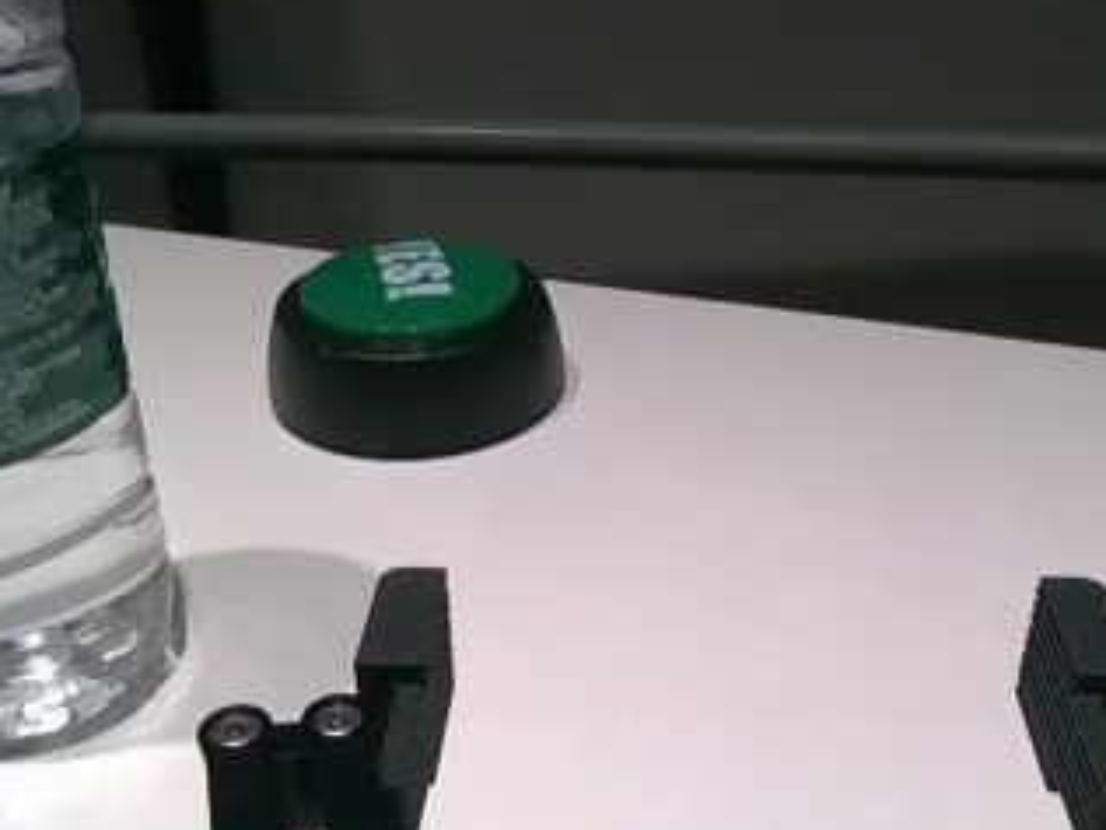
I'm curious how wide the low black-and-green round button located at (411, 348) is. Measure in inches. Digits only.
3.2

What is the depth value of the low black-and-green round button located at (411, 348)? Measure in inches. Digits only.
14.6

